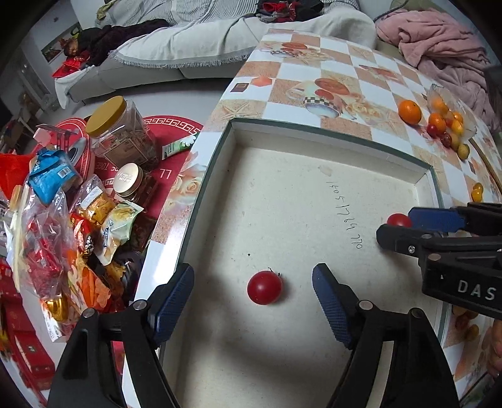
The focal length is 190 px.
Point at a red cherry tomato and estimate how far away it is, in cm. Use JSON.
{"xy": [264, 288], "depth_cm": 11.2}
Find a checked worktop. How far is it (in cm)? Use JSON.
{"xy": [361, 85], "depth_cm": 22.4}
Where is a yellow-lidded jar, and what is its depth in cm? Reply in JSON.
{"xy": [121, 132], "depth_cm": 29.3}
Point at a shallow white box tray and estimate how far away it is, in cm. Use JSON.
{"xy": [314, 195], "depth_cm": 15.6}
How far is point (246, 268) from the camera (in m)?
0.138
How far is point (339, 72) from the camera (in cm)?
23.7
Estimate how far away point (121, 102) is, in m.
0.269
